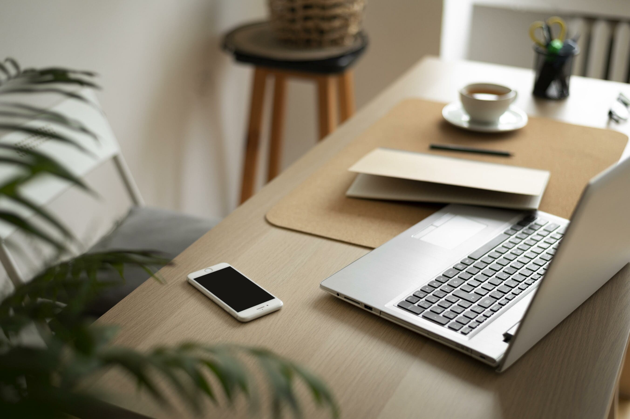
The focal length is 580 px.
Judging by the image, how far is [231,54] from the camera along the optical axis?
1995mm

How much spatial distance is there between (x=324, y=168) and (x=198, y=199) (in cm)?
115

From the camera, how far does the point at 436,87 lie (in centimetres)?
141

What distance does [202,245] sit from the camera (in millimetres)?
837

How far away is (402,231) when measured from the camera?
837 millimetres

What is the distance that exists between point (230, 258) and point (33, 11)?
93 centimetres

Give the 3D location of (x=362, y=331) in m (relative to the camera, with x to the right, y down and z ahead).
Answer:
(0.05, 0.14, 0.66)

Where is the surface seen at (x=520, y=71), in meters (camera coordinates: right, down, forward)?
(0.53, -0.35, 1.49)

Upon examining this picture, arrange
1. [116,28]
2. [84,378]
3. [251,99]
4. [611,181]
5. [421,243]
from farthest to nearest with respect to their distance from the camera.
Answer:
[251,99] → [116,28] → [421,243] → [611,181] → [84,378]

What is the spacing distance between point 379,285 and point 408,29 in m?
1.78

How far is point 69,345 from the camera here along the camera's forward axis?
40cm

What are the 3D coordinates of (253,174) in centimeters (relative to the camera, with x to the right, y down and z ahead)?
(-22, -12, 204)

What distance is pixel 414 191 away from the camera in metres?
0.92

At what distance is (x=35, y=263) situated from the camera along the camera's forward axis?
56.2 inches

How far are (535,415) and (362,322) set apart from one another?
0.21 m

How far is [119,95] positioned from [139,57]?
0.14 metres

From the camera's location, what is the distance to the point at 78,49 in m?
1.47

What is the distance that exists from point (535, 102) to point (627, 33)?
3.83 feet

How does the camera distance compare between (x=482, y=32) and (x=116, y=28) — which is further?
(x=482, y=32)

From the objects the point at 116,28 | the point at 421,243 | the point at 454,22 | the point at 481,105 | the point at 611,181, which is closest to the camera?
the point at 611,181

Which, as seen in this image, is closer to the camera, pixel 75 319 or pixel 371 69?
pixel 75 319

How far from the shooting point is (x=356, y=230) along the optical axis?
85cm

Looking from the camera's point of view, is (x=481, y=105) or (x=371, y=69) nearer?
(x=481, y=105)
